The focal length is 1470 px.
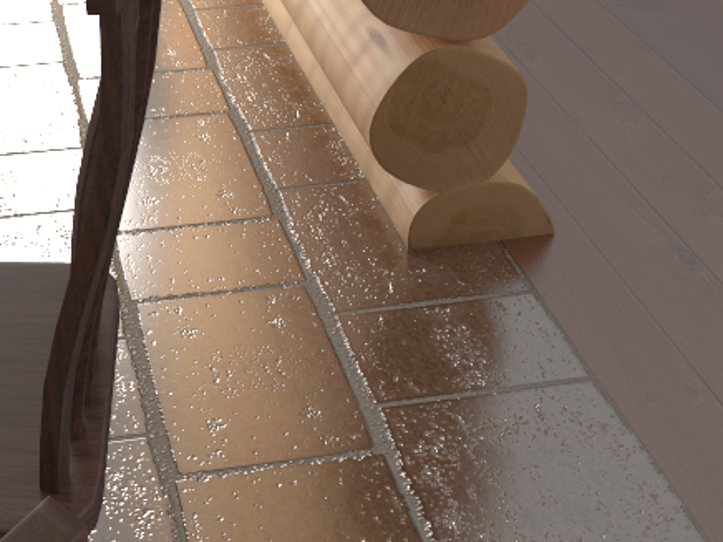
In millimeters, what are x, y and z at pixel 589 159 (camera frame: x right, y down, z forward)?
(535, -264, 3509)

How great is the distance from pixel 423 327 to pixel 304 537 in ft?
2.10

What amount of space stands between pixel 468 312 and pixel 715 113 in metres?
1.16

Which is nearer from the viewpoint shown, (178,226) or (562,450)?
(562,450)

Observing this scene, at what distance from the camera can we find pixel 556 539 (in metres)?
2.39

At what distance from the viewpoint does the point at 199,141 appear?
352 cm

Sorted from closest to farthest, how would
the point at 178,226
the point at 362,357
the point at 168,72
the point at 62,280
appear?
the point at 62,280 → the point at 362,357 → the point at 178,226 → the point at 168,72

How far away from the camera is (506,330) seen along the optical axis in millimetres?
2884

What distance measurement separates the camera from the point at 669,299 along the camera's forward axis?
300 cm

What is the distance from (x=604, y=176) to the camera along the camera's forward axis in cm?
344

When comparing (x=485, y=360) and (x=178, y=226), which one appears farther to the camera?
(x=178, y=226)

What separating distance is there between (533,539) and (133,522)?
634mm

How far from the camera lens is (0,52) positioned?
3943 millimetres

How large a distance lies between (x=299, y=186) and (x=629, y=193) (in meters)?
0.75

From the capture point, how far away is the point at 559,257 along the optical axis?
10.3 ft

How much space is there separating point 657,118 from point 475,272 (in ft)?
2.98

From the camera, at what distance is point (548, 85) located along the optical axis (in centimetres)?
386

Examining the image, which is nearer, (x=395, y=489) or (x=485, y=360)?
(x=395, y=489)

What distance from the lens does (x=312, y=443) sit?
2568 millimetres

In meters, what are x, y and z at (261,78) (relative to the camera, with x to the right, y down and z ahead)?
(-0.26, -0.51, 3.84)

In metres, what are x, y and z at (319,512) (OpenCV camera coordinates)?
(-0.07, 0.39, 2.42)

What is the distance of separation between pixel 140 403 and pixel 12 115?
4.11 feet

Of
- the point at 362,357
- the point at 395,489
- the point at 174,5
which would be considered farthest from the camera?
the point at 174,5
